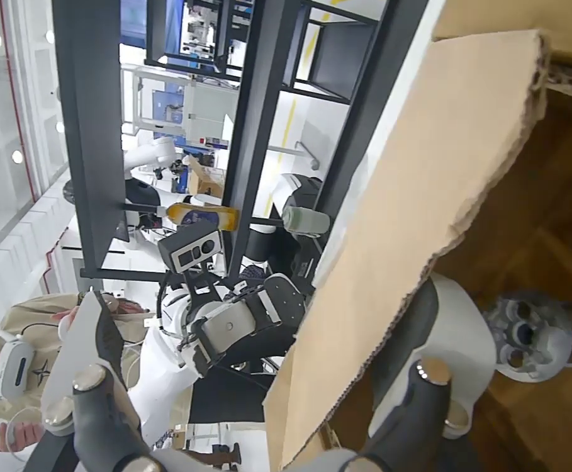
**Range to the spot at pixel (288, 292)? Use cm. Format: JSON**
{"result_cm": 30.7}

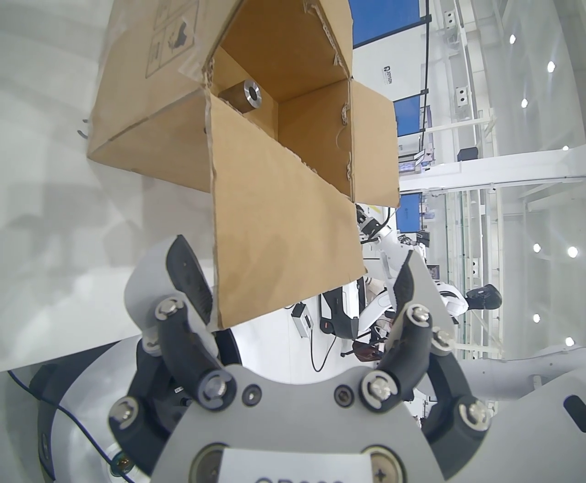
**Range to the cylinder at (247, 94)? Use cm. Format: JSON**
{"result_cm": 29.8}

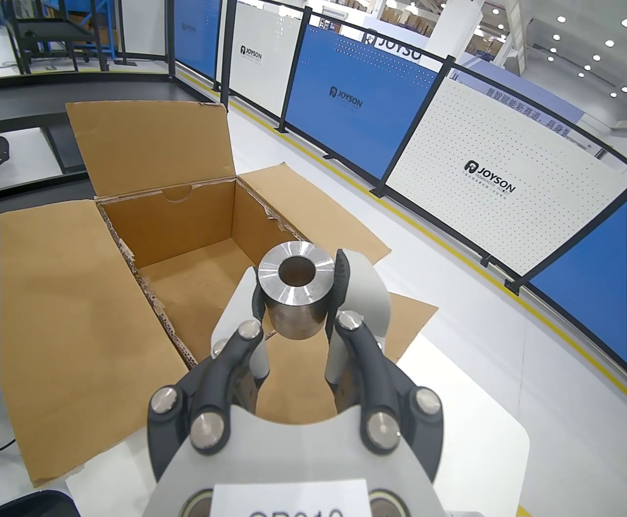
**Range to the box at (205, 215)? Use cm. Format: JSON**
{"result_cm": 46.7}

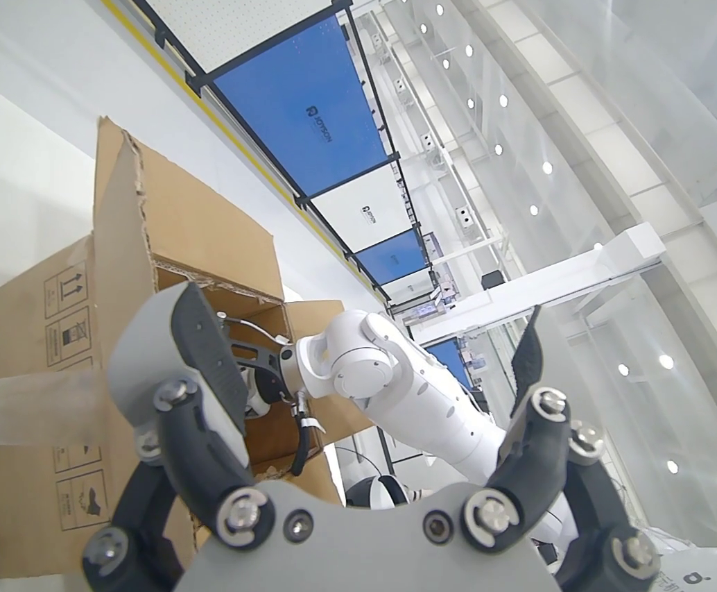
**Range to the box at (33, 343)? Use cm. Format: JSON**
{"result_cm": 24.6}

